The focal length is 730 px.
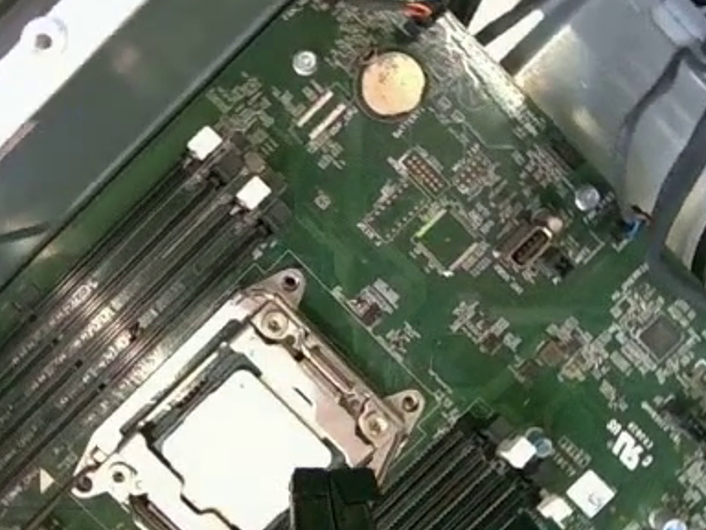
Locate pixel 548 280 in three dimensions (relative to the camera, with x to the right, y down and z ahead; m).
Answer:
(0.064, 0.005, 0.249)

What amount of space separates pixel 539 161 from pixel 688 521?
5.32 inches

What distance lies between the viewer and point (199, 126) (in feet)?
0.745

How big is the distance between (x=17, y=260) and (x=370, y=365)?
0.117 meters

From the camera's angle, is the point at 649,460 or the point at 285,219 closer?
the point at 285,219

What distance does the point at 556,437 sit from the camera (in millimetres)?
257

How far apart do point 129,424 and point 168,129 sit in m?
0.096

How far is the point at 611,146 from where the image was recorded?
0.260 m

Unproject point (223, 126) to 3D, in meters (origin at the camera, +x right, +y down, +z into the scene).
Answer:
(-0.042, -0.044, 0.228)

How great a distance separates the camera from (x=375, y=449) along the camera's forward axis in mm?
242

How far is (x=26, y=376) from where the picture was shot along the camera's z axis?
228mm

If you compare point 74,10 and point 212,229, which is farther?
point 212,229

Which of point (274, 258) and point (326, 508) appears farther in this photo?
point (274, 258)

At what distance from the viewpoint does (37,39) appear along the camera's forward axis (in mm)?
78

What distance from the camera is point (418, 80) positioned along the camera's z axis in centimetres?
22.8

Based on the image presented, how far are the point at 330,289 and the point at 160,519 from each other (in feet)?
0.306

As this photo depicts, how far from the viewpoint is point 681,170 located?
192 mm

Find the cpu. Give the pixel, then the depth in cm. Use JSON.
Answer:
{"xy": [243, 440], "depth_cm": 23.4}
